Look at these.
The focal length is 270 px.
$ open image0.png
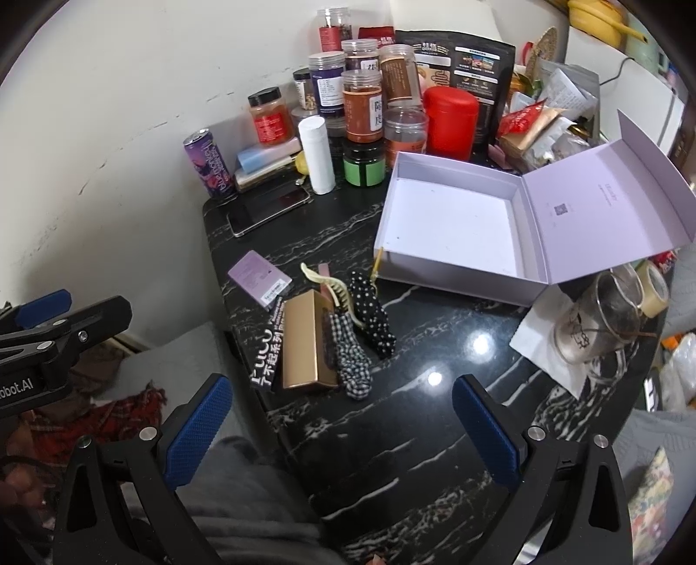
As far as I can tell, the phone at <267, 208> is seventeen inches from the camera.
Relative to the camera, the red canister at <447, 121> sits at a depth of fourteen inches.
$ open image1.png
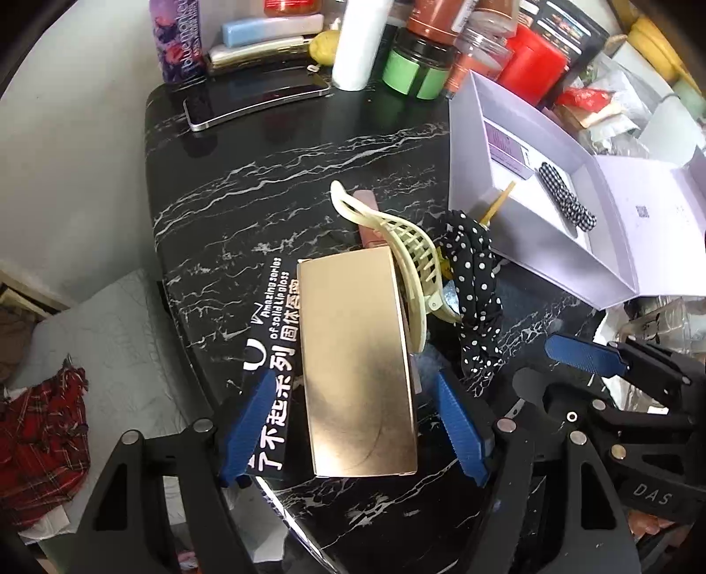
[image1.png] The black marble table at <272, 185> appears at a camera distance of seven inches.
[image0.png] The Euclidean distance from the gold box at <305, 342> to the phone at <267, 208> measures eleven inches.
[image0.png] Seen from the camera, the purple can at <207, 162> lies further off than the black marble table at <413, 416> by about five inches.
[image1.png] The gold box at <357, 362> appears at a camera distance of four inches.
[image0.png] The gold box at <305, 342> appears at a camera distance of ten inches.
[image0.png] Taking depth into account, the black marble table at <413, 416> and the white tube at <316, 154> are fifteen inches apart.
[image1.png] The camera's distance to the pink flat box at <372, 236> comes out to six inches.
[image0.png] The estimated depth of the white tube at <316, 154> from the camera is fourteen inches.
